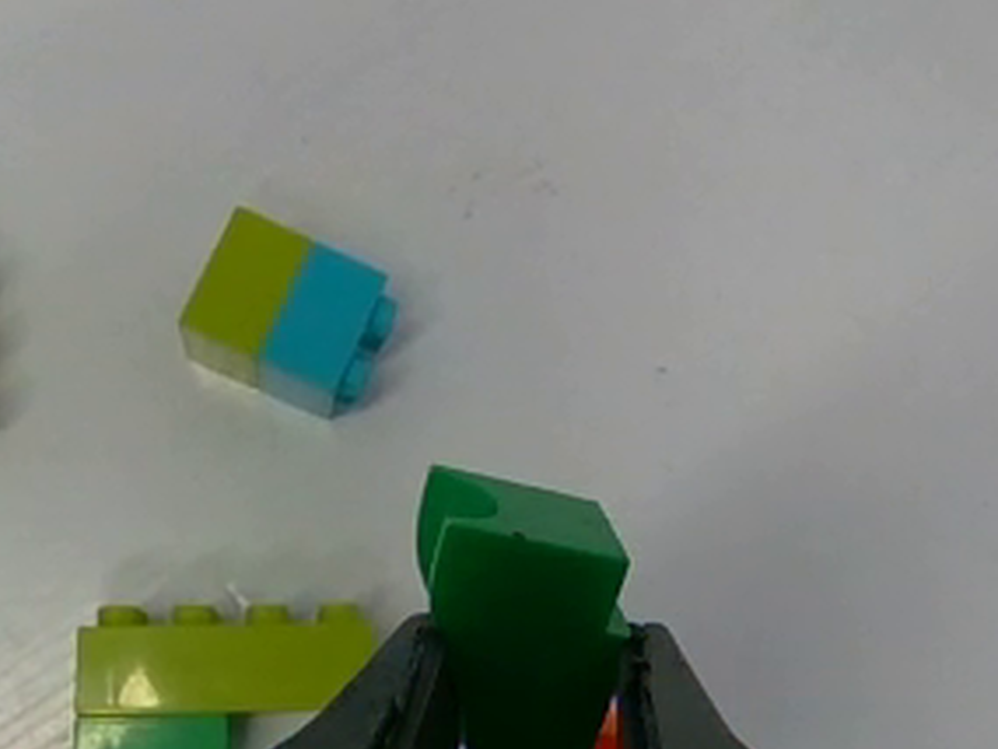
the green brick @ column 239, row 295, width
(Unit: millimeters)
20 millimeters
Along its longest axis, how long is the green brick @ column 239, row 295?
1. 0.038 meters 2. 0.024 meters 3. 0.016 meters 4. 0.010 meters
1
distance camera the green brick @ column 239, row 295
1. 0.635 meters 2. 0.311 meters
2
